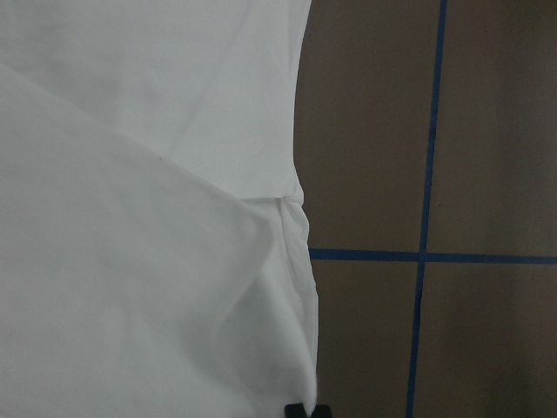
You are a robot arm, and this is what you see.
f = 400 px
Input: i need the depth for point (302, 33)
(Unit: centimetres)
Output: ~34.2 centimetres.
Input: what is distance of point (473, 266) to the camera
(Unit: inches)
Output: ~18.5 inches.
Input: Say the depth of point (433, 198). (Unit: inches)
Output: ~17.1 inches.
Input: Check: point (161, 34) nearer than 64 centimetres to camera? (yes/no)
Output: Yes.
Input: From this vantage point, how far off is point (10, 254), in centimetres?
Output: ~24.6 centimetres.
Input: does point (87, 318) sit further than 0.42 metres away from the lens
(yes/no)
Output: No.
